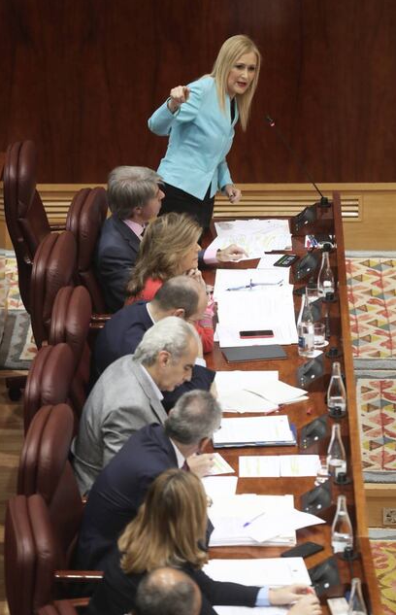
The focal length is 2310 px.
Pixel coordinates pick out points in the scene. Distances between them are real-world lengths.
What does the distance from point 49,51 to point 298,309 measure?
15.4 feet

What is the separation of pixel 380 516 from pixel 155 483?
542cm

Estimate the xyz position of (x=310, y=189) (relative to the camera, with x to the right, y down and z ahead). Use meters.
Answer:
(0.67, -0.70, 13.81)

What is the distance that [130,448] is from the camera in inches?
247

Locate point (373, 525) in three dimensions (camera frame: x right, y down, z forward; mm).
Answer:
(819, 1016, 10806)

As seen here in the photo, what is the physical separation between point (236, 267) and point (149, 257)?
1206mm

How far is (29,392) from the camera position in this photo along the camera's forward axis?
22.3 feet

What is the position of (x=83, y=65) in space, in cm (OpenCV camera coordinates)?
(-66, -140, 1339)

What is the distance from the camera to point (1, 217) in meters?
11.0

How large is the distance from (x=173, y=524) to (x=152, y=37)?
812cm

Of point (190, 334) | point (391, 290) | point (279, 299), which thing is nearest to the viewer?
point (190, 334)

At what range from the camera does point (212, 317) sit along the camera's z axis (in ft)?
28.5

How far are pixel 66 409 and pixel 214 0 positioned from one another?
7047 mm

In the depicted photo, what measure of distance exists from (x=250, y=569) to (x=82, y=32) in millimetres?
7593

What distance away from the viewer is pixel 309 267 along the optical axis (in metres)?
9.55

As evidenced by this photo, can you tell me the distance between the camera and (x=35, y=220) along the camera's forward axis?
33.7ft

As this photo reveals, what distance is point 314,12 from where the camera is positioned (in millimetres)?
13171

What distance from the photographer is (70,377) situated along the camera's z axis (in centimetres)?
708

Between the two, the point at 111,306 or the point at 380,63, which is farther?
the point at 380,63

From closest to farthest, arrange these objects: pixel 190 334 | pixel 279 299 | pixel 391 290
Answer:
1. pixel 190 334
2. pixel 279 299
3. pixel 391 290

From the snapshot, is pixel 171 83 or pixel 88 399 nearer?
pixel 88 399

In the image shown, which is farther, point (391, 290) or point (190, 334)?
point (391, 290)

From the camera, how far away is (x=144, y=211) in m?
9.37
